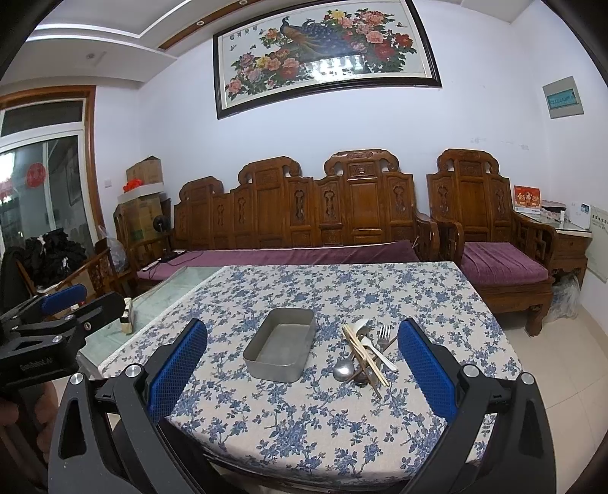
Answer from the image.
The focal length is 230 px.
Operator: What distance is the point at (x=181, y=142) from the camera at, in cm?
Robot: 187.5 centimetres, roughly.
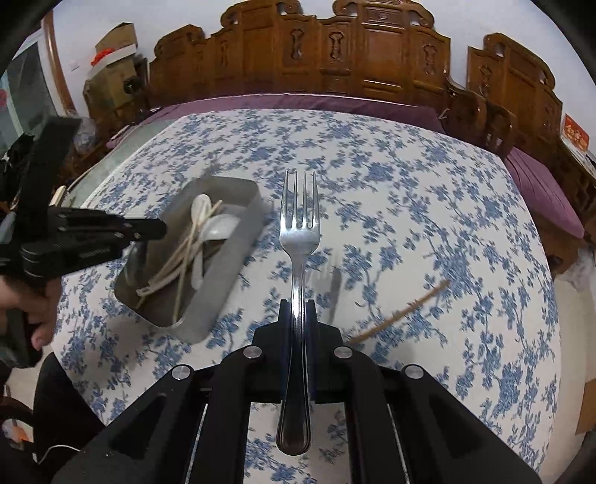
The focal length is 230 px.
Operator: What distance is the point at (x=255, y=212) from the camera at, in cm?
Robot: 27.3 centimetres, roughly.
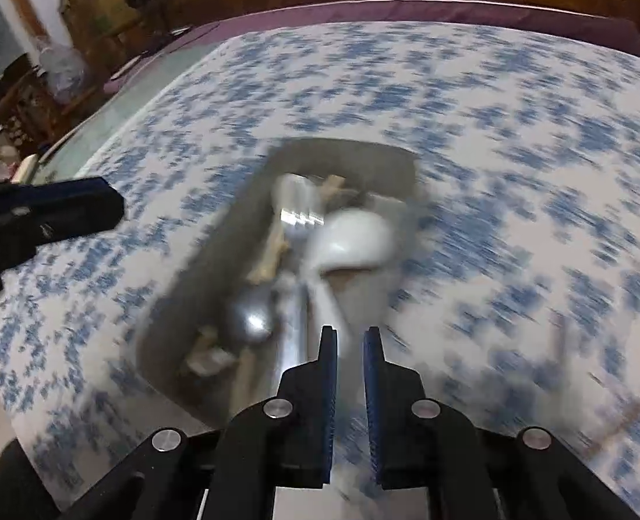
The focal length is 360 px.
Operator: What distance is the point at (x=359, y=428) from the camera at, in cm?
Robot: 19.0 centimetres, roughly.
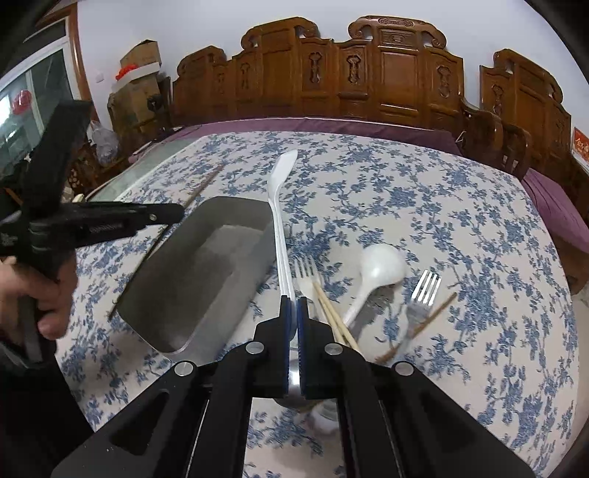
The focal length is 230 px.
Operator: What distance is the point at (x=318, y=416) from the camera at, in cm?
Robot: 15.4 centimetres, roughly.
